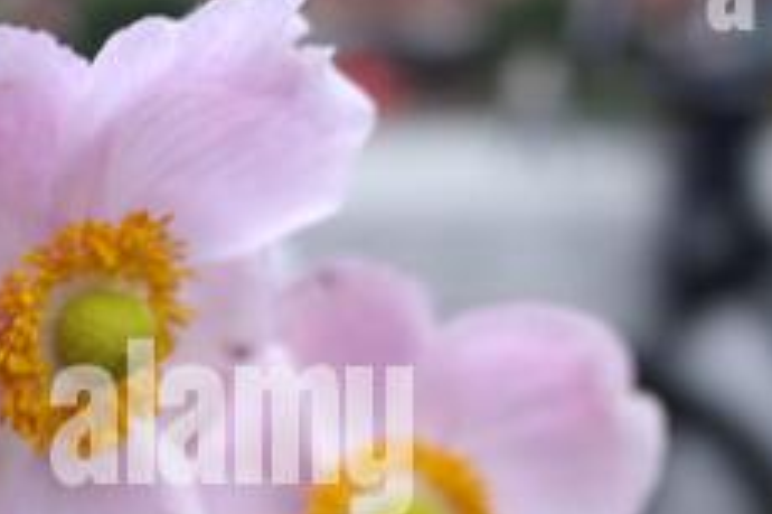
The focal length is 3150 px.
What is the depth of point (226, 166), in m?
0.288
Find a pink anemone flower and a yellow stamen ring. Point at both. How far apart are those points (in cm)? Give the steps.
Pink anemone flower: at (41, 290), depth ≈ 28.9 cm
Yellow stamen ring: at (82, 317), depth ≈ 28.7 cm
Gap across the image ≈ 0.5 cm
Depth gap = 28.9 - 28.7 = 0.2 cm
Distance = √(gap across the image² + depth gap²) = √(0.5² + 0.2²) = 0.5 cm
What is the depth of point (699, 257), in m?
1.132
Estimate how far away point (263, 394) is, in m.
0.292
